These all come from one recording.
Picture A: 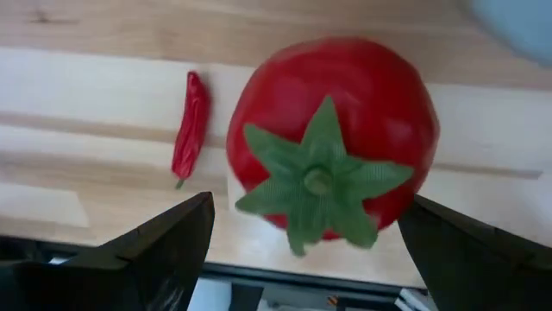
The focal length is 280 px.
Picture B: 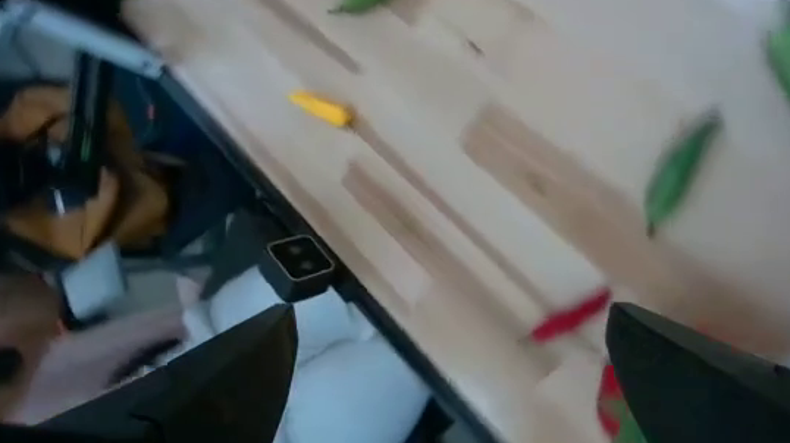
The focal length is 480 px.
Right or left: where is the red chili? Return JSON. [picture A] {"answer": "left"}
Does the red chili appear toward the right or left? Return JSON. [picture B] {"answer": "right"}
